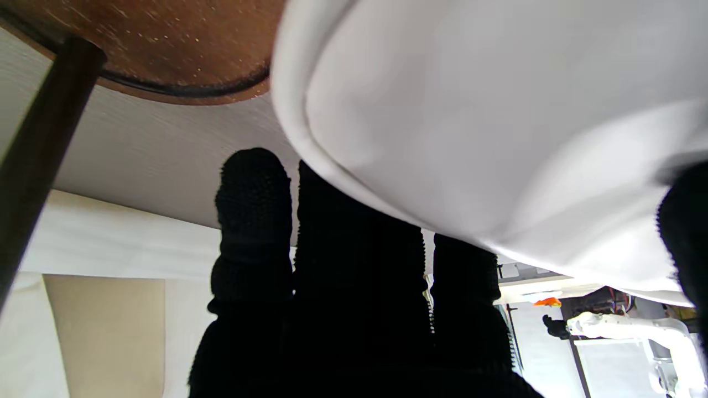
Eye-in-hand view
Depth-wise, the surface at (182, 30) or the surface at (113, 369): which comes first?
The surface at (182, 30)

Depth of the surface at (549, 375) from the viewer?
2727 mm

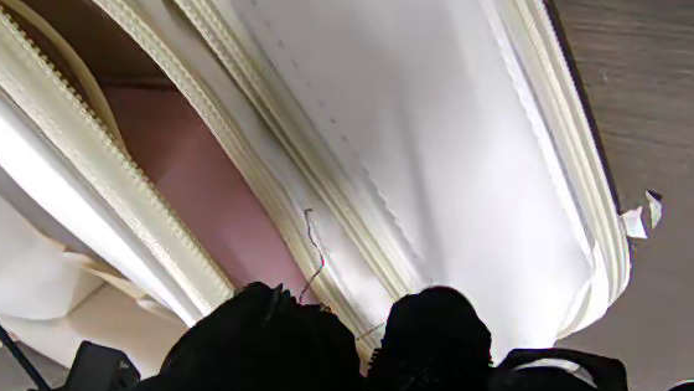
Depth-wise, the surface at (656, 339) or the surface at (16, 215): which comes first?
The surface at (656, 339)

Depth of the surface at (647, 112) from the viewer?
186 mm

